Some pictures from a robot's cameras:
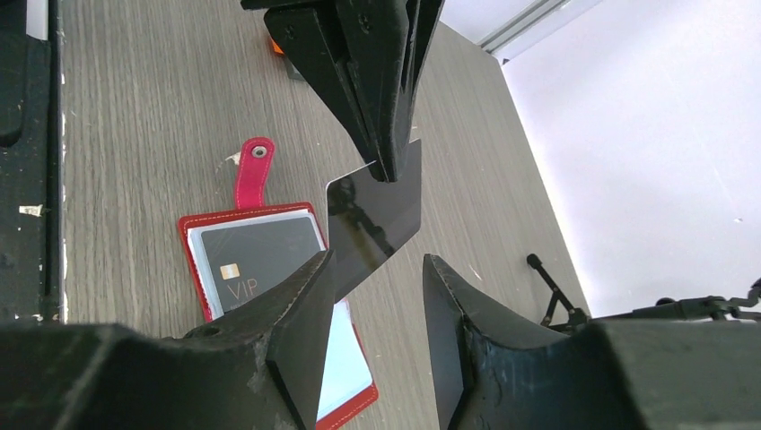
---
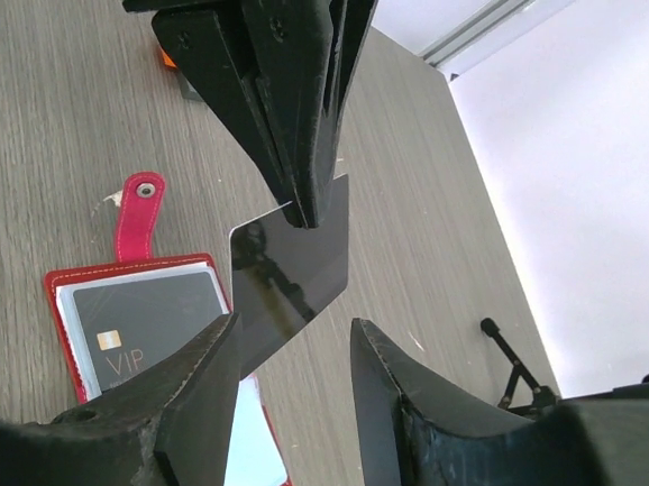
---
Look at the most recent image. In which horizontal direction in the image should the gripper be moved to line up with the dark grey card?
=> Left.
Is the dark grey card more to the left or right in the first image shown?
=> Left.
